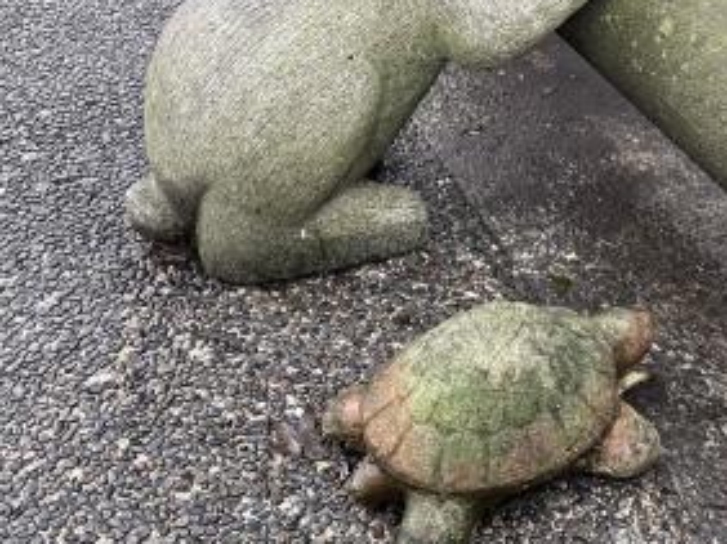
1. Estimate how far from the lens the point at (710, 143) is.
1.43 metres
2. I'd like the distance from the camera to the turtle shell near (493, 400).
1.27 metres
3. depth of the point at (455, 483)
1.25 metres
